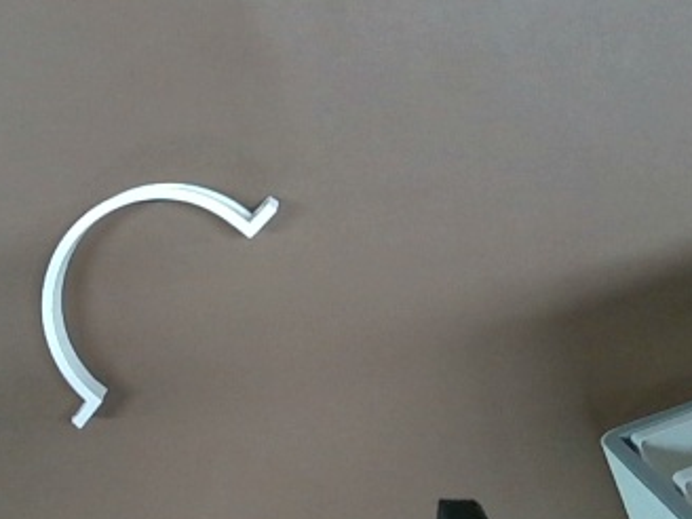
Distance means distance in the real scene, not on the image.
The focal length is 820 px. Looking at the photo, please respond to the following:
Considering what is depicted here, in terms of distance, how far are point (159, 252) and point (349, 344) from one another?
143 mm

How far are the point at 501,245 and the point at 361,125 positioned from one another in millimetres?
124

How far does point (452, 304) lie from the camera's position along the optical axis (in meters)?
0.565

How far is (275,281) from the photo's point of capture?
54.8 cm

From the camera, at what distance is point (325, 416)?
57.1 centimetres

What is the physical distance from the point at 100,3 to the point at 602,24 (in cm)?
32.3

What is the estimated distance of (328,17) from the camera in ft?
1.699

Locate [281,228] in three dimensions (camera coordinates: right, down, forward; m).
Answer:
(-0.043, -0.021, 0.542)

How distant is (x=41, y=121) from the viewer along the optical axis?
0.510 metres

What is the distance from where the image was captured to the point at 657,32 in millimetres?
544

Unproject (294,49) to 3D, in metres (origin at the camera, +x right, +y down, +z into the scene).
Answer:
(-0.034, -0.135, 0.519)

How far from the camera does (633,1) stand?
53.8cm

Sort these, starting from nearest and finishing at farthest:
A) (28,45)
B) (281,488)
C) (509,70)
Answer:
(28,45)
(509,70)
(281,488)

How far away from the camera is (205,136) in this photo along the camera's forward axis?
52.4 cm

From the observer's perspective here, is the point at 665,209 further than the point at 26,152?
Yes

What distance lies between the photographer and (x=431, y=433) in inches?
22.90

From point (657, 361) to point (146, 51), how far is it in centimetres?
40.2

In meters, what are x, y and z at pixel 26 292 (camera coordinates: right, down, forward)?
(-0.214, 0.022, 0.531)

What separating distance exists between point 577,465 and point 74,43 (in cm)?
44.5

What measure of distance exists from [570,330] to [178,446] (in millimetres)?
279

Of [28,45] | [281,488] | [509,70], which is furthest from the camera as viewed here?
[281,488]

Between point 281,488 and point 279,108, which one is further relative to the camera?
point 281,488
